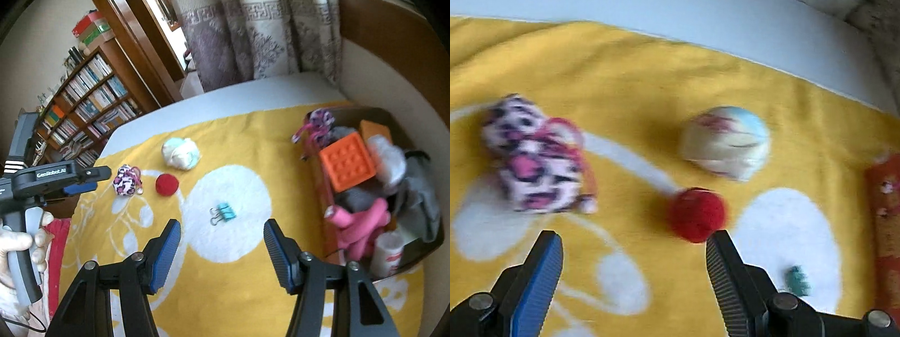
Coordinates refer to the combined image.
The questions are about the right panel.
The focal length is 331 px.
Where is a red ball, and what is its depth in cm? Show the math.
Position in the image: (697, 214)
Edges: (667, 215), (727, 215)
Size in pixels = 727 − 667 = 60 px
Physical size ≈ 4.2 cm
Depth = focal length × physical size / size in pixels = 331 × 4.2 / 60 = 23.2 cm
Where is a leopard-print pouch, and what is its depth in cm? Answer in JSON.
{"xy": [538, 169], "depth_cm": 18.9}
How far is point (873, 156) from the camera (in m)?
0.33
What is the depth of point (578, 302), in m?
0.20
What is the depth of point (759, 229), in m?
0.26
